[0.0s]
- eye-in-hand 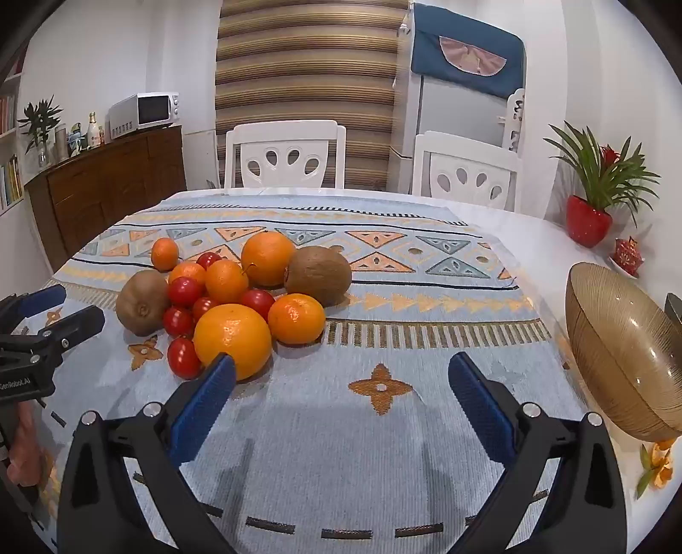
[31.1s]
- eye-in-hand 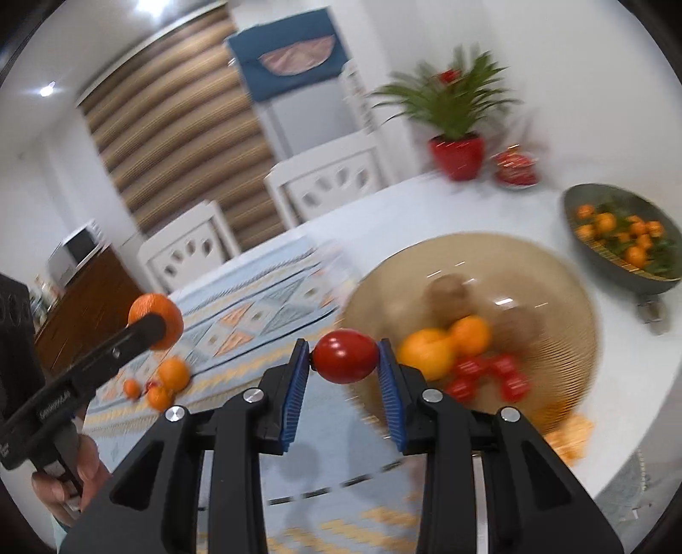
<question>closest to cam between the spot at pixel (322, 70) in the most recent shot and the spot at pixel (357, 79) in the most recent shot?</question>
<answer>The spot at pixel (357, 79) in the most recent shot, by the look of it.</answer>
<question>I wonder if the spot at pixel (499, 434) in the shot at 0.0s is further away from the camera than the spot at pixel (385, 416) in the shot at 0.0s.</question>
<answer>No.</answer>
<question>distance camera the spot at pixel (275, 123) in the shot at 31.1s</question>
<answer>1008 millimeters.</answer>
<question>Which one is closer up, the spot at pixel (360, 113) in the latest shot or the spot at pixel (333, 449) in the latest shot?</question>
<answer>Pretty sure it's the spot at pixel (333, 449) in the latest shot.</answer>
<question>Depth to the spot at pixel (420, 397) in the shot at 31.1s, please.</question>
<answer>Roughly 77 millimeters from the viewpoint.</answer>
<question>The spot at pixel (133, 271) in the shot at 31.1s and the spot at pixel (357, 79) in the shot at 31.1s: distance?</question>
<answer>It's about 2149 millimeters.</answer>
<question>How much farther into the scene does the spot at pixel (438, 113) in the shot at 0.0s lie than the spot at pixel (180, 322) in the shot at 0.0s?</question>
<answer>It's 742 millimeters deeper.</answer>
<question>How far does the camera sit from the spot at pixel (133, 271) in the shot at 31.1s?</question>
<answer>It's about 1705 millimeters away.</answer>
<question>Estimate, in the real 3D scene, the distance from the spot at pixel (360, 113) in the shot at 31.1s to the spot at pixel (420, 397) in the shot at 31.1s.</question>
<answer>~976 millimeters</answer>
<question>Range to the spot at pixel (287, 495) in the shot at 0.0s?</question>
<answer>Looks like 108 millimeters.</answer>
